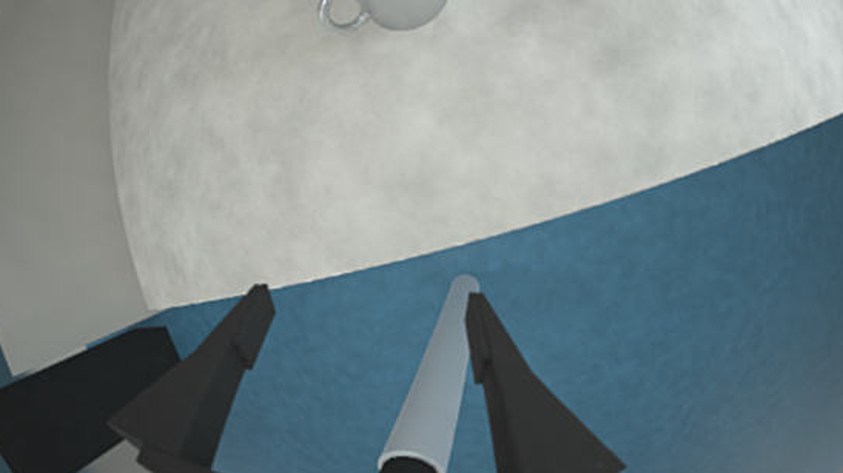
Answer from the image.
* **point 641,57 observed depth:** 24 centimetres
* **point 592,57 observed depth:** 26 centimetres
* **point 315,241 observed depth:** 34 centimetres
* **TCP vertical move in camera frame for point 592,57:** Up
